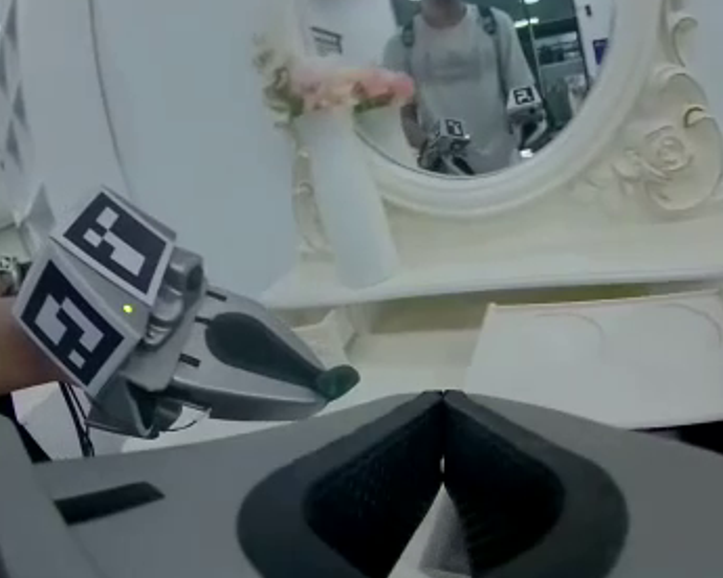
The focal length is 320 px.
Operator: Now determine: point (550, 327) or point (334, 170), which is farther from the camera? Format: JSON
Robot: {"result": "point (334, 170)"}
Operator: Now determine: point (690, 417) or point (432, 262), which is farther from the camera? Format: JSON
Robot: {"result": "point (432, 262)"}
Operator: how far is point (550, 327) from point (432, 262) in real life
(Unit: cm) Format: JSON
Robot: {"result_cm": 21.0}
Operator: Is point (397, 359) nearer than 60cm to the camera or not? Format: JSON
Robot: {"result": true}
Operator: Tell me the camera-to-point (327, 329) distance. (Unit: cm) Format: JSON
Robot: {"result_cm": 42.5}
